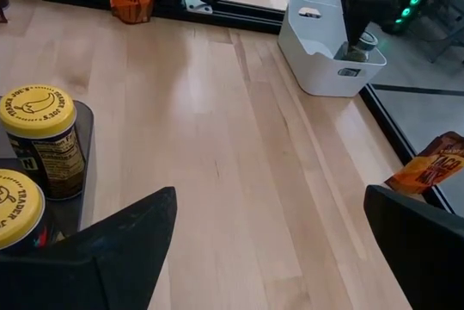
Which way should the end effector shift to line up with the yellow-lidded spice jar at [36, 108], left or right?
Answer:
For the yellow-lidded spice jar at [36, 108], it's left.
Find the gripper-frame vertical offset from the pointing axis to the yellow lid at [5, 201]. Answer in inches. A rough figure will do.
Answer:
It's 1 in down.
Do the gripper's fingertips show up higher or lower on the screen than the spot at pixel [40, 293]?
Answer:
In the picture, the gripper's fingertips appear higher than the spot at pixel [40, 293].
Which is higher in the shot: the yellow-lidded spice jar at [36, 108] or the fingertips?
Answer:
The yellow-lidded spice jar at [36, 108] is higher in the shot.
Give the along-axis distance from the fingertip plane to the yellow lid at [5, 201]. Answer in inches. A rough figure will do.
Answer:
Still 2 in.
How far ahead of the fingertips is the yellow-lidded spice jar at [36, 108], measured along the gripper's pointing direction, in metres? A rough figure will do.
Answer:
Roughly 0.11 m.
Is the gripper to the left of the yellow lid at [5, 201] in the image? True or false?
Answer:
false
